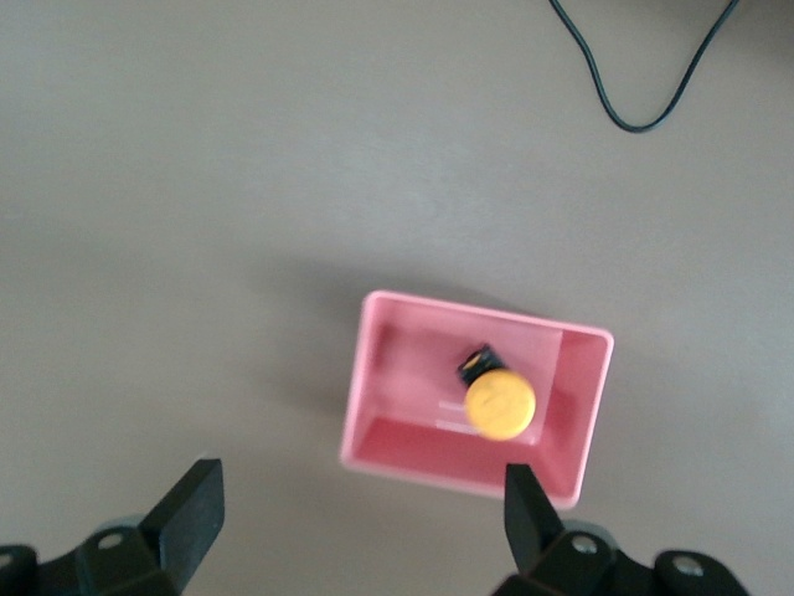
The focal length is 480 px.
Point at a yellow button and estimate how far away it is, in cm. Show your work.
Pixel: (500, 400)
Opposite edges: (476, 380), (525, 429)
Apparent size = sqrt((525 - 476)^2 + (429 - 380)^2) = 69 px
Physical size: about 3.9 cm
Depth = focal length * physical size / apparent size = 480 * 3.9 / 69 = 27.1 cm
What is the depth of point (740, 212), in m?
0.329
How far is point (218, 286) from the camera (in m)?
0.357
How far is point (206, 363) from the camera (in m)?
0.365
